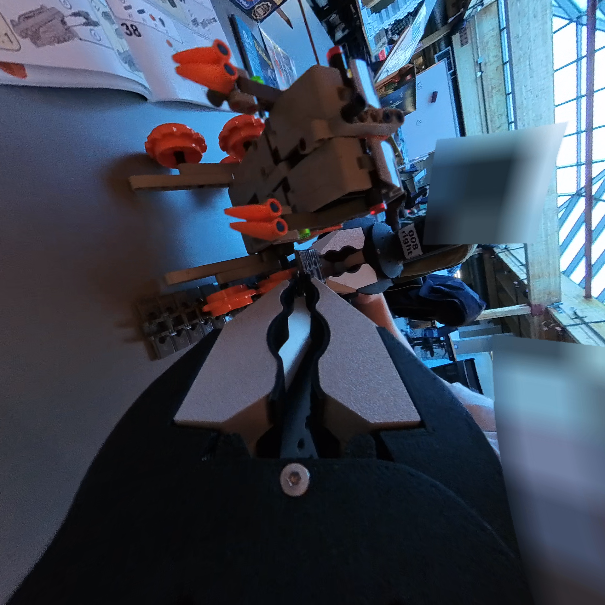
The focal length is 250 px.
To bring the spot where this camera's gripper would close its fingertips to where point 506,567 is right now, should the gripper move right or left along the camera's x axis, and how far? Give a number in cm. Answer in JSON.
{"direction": "right", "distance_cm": 3.3}

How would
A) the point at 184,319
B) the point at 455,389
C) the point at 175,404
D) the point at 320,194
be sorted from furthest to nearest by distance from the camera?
the point at 455,389, the point at 184,319, the point at 320,194, the point at 175,404

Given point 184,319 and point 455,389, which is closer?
point 184,319

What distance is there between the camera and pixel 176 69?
0.10m

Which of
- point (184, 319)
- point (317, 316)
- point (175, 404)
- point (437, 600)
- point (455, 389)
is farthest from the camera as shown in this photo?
point (455, 389)

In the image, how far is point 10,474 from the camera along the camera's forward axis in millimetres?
99

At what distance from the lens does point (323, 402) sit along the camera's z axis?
0.231 ft

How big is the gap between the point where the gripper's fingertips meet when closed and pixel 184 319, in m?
0.09

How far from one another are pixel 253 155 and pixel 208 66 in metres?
0.06

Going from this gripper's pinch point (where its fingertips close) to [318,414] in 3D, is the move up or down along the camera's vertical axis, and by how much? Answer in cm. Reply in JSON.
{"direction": "down", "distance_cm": 4.9}

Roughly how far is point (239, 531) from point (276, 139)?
154 mm

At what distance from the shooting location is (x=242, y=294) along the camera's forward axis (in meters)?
0.18

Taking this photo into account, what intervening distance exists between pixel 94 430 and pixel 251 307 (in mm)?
102

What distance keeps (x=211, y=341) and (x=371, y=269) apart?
0.795 feet

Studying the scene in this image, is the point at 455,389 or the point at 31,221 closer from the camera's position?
the point at 31,221

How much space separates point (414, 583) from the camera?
0.04 m

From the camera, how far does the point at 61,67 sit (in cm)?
13.2

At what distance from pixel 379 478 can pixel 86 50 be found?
0.24m

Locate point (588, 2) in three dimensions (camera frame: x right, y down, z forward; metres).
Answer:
(4.407, -4.616, 3.912)

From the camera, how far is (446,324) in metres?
1.28

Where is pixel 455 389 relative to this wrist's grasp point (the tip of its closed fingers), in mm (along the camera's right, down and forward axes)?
(258, 161, 274)

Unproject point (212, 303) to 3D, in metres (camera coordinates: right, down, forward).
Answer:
(-0.063, 0.001, 0.177)

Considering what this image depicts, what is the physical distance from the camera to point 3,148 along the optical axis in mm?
116

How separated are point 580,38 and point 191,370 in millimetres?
8292

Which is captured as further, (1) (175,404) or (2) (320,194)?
(2) (320,194)

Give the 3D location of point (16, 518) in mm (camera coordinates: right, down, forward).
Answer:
(-111, 83, 98)

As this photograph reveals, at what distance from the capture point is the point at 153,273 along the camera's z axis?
0.547 feet
